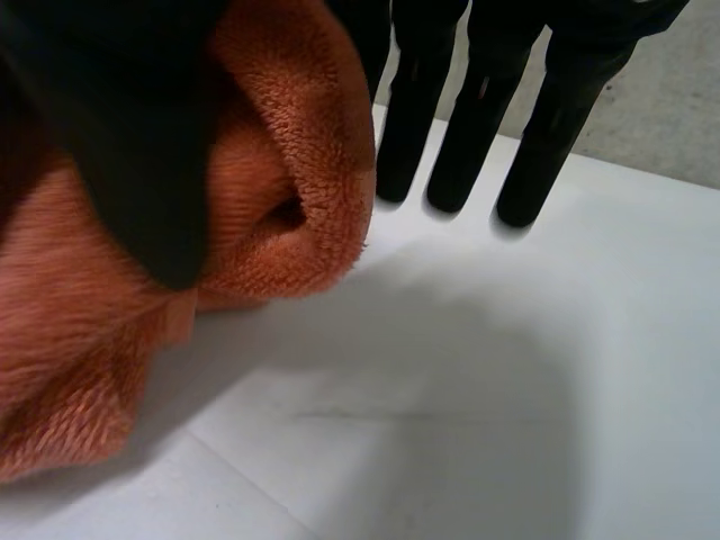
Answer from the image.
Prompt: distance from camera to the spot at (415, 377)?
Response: Somewhere near 15 centimeters.

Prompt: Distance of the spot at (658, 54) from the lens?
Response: Estimated at 46 centimeters.

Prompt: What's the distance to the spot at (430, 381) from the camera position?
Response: About 15 centimeters.

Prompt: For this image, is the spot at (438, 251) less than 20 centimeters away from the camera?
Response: No.

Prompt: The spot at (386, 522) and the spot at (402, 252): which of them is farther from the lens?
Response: The spot at (402, 252) is deeper.

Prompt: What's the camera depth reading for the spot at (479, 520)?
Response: 11 centimeters, roughly.

